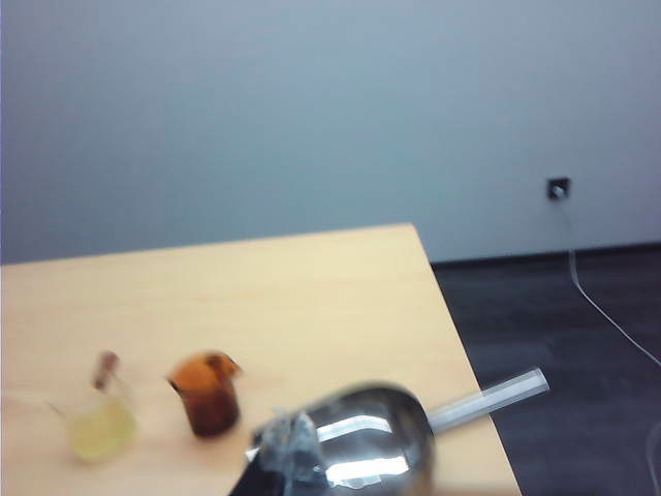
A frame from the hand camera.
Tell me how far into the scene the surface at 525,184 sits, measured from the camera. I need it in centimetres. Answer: 194.8 centimetres.
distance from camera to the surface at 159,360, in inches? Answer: 22.7 inches.
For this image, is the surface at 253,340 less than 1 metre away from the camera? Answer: Yep.
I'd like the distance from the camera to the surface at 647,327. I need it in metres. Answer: 1.678 metres.
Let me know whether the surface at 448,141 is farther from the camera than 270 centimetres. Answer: Nope.
